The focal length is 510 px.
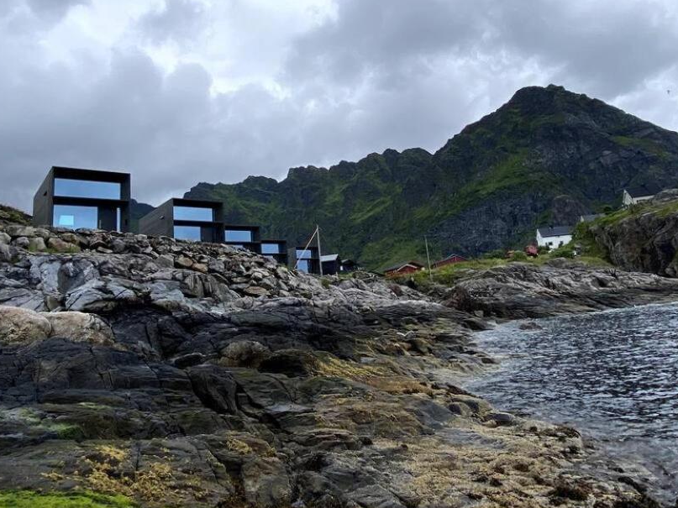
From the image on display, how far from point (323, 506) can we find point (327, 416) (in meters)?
7.16

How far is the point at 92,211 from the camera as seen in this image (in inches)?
2127

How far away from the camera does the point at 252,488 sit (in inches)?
451

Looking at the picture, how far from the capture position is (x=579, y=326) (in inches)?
2091

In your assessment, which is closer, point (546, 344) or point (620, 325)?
point (546, 344)

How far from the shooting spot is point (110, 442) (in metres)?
12.6

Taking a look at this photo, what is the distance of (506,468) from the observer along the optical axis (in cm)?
1411

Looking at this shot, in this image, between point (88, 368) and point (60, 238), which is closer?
point (88, 368)

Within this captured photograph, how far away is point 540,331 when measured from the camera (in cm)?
5150

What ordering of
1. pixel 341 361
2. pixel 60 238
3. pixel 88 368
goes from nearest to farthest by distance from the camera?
1. pixel 88 368
2. pixel 341 361
3. pixel 60 238

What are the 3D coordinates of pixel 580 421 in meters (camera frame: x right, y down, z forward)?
(8.57, 5.88, 19.65)

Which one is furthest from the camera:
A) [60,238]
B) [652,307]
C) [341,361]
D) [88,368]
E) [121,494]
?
[652,307]

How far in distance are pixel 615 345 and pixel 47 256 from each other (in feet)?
130

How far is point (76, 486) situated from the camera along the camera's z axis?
32.0 ft

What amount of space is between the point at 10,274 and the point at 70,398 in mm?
19814

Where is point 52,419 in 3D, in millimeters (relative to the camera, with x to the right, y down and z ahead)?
(-7663, 4346, 13776)

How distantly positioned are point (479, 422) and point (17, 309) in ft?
61.6

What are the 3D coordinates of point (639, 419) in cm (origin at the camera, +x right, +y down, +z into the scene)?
(1043, 566, 1924)

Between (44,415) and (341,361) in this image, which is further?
(341,361)

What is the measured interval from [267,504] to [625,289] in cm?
8100

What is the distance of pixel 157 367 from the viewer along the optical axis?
63.9ft

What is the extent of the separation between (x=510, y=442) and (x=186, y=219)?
192 ft

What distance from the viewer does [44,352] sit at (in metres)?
18.0
